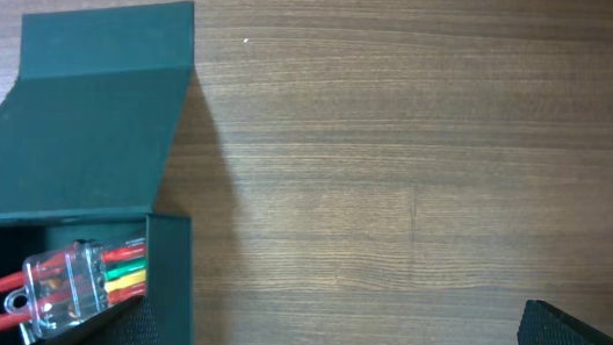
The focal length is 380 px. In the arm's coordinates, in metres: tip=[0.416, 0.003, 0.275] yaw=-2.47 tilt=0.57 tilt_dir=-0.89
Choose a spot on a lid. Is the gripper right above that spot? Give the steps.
Lid: at (70, 151)
Where the gripper would land: (342, 255)
Error right in the picture ~ -0.259 m
Error up in the picture ~ 0.096 m
Picture right, in the arm's axes = (cos(yaw), sin(yaw)) = (cos(-2.47), sin(-2.47)) = (-0.783, -0.622)
Picture up, in the arm's axes = (-sin(yaw), cos(yaw)) = (0.622, -0.783)
Move = error right * picture right + error up * picture up = -0.259 * (-0.783, -0.622) + 0.096 * (0.622, -0.783) = (0.263, 0.086) m
Goal = tip + move = (0.416, 0.003) + (0.263, 0.086) = (0.679, 0.089) m
Distance to move = sqrt(0.263**2 + 0.086**2) = 0.277 m
Lined up (within 0.02 m)? 0.277 >= 0.02, so no
